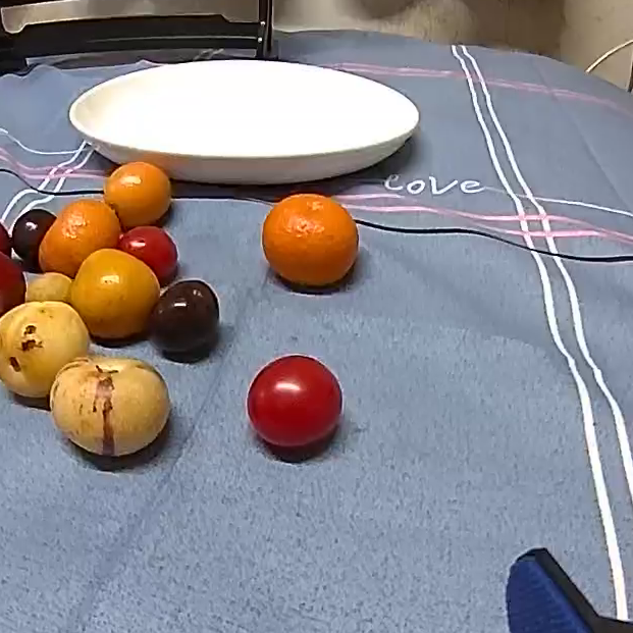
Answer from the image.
After a quarter turn clockwise of the image, which of the small red tomato located at (x=295, y=401) or the orange fruit located at (x=311, y=240) lies closer to the right edge?
Answer:
the orange fruit
Which side of centre, left or right, is the only one the part of the white plate located at (x=215, y=120) is present in?
Answer:
left
